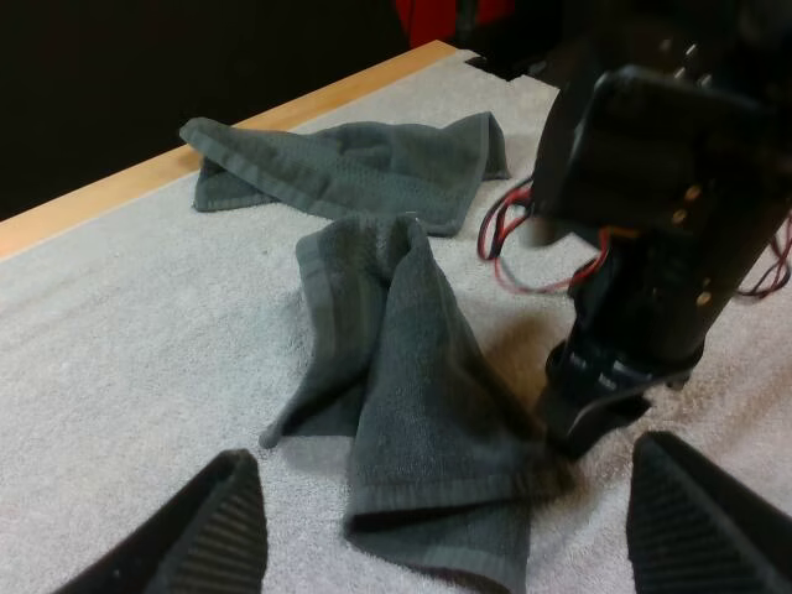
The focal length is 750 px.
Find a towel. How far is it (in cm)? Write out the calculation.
Location: (425, 172)
Endpoints: (199, 179), (507, 173)
Size in the image = √((507 - 199)² + (179 - 173)²) = 308 px
Actual size ≈ 28.7 cm
Depth = focal length × actual size / size in the image = 750 × 28.7 / 308 = 69.9 cm
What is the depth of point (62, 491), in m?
0.47
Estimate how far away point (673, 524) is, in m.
0.09
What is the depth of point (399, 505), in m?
0.44
